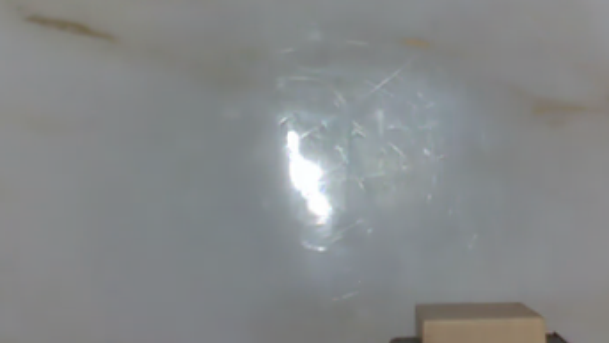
Question: please estimate depth for the spot at pixel 551,292
Answer: 225 millimetres

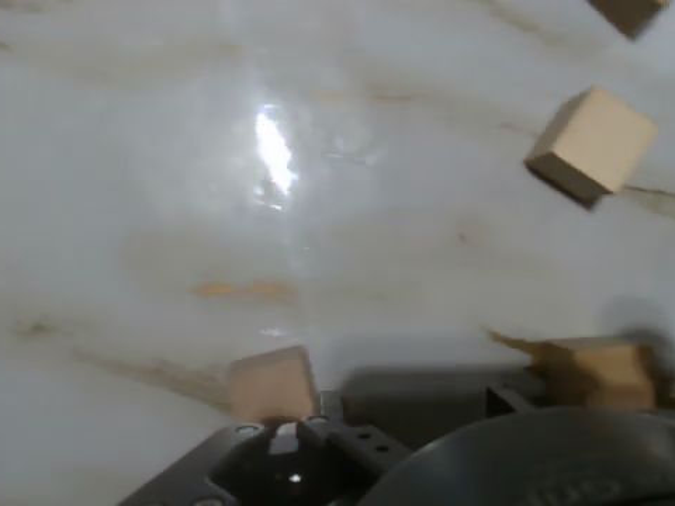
Question: please estimate depth for the spot at pixel 297,266
Answer: 265 millimetres

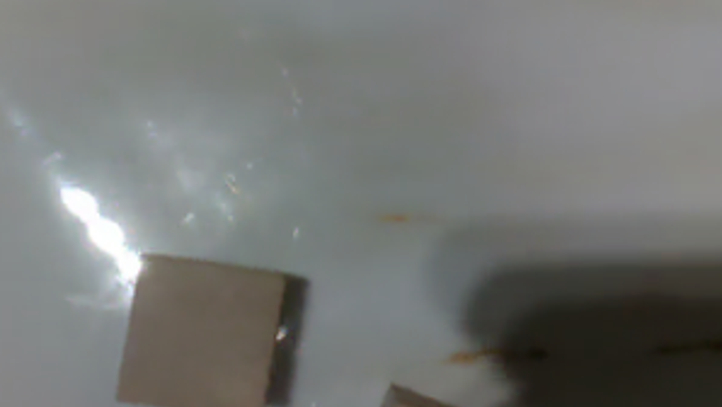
Question: please estimate depth for the spot at pixel 442,44
Answer: 244 millimetres

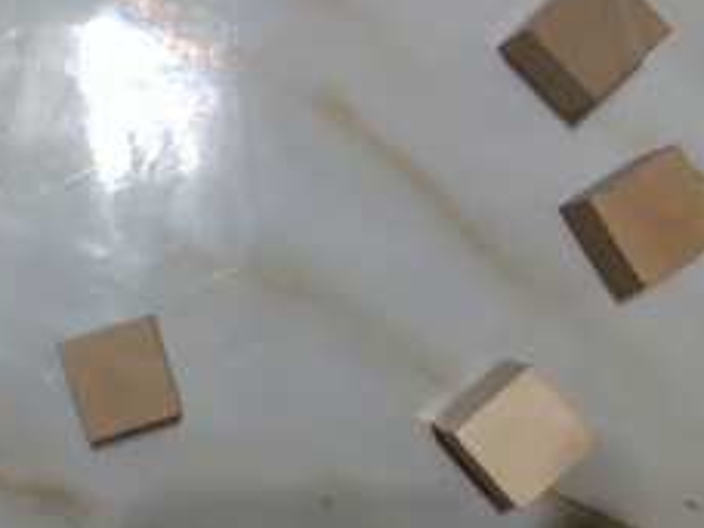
Question: please estimate depth for the spot at pixel 566,94
Answer: 422 millimetres

